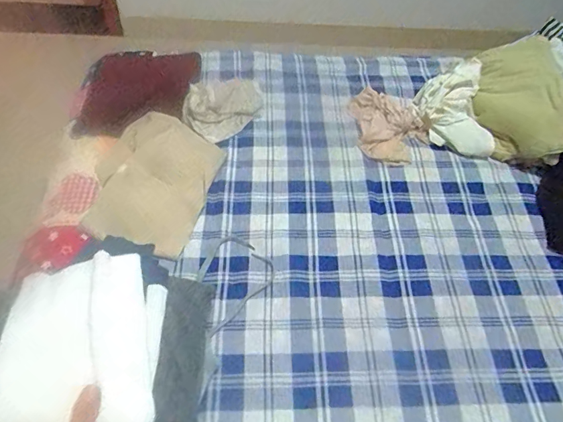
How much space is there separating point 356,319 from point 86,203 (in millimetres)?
490

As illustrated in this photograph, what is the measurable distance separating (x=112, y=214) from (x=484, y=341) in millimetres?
623

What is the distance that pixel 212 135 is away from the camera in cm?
86.9

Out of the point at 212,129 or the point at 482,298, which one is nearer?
the point at 482,298

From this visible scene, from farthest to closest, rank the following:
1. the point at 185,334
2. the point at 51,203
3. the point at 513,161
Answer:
the point at 513,161
the point at 51,203
the point at 185,334

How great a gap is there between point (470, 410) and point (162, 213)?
0.554 meters

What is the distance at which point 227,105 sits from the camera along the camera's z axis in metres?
0.905

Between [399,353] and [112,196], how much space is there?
54.0 centimetres

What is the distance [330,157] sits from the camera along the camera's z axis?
33.77 inches

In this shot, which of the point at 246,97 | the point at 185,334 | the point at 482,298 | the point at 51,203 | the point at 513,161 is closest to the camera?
the point at 185,334

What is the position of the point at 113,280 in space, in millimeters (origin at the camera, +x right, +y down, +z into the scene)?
(-204, 85, 551)

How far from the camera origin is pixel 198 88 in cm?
89.6

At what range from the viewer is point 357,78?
998 millimetres

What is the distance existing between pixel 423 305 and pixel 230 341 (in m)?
0.297

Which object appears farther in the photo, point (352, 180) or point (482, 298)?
point (352, 180)

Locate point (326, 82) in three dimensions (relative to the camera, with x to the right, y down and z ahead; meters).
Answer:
(0.100, -0.288, 0.998)

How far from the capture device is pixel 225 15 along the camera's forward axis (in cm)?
142.0

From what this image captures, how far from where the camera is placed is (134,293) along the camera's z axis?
21.80 inches

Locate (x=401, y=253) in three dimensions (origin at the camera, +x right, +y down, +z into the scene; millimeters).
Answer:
(200, 71, 738)

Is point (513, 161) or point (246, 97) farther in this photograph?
point (246, 97)

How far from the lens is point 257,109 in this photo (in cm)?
93.3

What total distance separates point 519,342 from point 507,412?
0.363 feet

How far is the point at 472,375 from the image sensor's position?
613 millimetres
